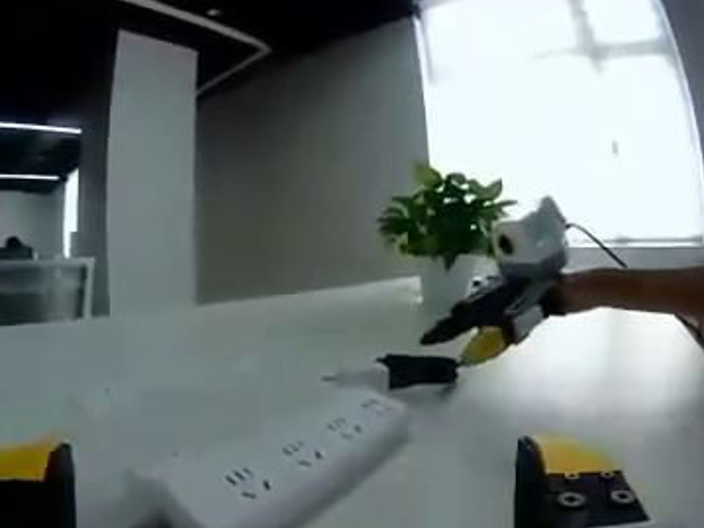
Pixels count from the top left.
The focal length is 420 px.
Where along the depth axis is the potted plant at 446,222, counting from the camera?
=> 38.2 in
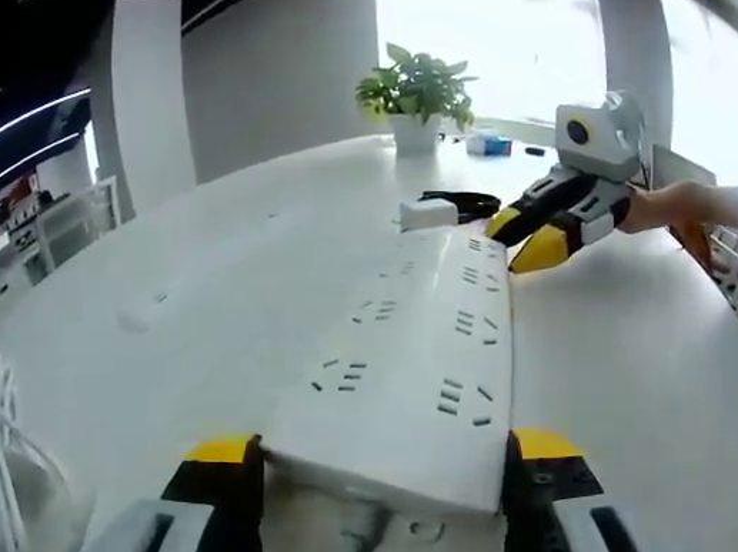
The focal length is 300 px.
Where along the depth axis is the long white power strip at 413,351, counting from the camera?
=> 4.8 in
